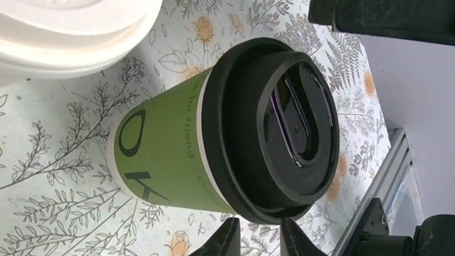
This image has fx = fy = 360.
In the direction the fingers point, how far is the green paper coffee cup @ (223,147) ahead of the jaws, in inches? Still 0.9 in.
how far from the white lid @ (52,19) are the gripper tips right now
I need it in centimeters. The white lid @ (52,19) is 9.8 cm away.
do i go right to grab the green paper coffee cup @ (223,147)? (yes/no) no
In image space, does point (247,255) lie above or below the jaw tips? Point (247,255) appears below the jaw tips in the image.
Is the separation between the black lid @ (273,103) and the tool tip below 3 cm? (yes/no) no
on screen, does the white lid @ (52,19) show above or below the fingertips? The white lid @ (52,19) appears above the fingertips in the picture.
